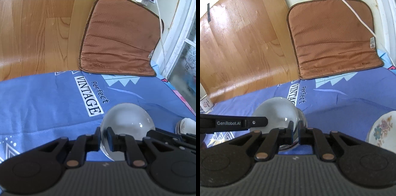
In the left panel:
The z-distance from the camera to the blue printed sheet at pixel (35,98) is 10.2 inches.
Of the point at (90,73) and the point at (33,85), the one farther from the camera is the point at (90,73).
Measured in 3D, the distance from the blue printed sheet at pixel (35,98) to the point at (70,157) is 9.7 inches.
The distance from the point at (128,8) to the point at (151,121) is 16.0 inches.
The nearer to the camera, of the point at (70,157) and the point at (116,97), is the point at (70,157).
The point at (128,8) appears at a camera distance of 12.2 inches.
For the point at (151,121) versus the point at (65,131), the deeper object is the point at (65,131).
The straight-line distance between the point at (116,97) and the point at (65,131) is 6.5 inches.
